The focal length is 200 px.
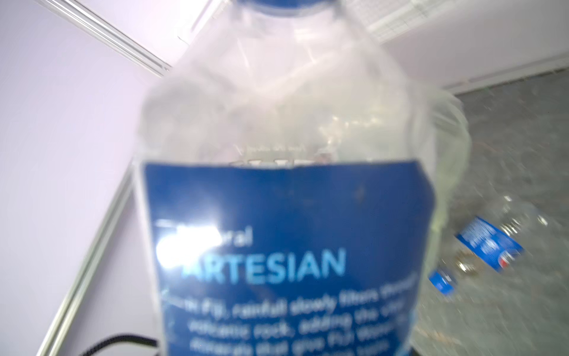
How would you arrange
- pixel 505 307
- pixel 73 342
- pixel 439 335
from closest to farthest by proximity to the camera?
pixel 505 307, pixel 439 335, pixel 73 342

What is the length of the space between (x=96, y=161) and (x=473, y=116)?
85.6cm

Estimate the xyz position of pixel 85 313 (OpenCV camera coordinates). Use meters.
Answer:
(-0.492, 0.324, 0.486)

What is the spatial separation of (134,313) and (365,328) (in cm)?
73.0

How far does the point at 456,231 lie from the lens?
33.3 cm

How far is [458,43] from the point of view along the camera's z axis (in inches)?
13.93

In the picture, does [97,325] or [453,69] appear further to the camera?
[97,325]

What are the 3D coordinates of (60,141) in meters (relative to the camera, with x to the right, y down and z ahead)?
(-0.541, -0.066, 0.474)

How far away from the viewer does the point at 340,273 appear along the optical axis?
0.225 feet

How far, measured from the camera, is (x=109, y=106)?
537 millimetres

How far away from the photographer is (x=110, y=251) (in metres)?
0.521

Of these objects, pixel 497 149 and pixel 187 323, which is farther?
pixel 497 149

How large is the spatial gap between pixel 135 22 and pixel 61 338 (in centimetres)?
70.9

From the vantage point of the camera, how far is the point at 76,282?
0.471m

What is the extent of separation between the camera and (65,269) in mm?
468

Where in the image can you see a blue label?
[286,216]

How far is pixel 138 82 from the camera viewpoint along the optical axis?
582 millimetres

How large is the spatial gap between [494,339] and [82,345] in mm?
820
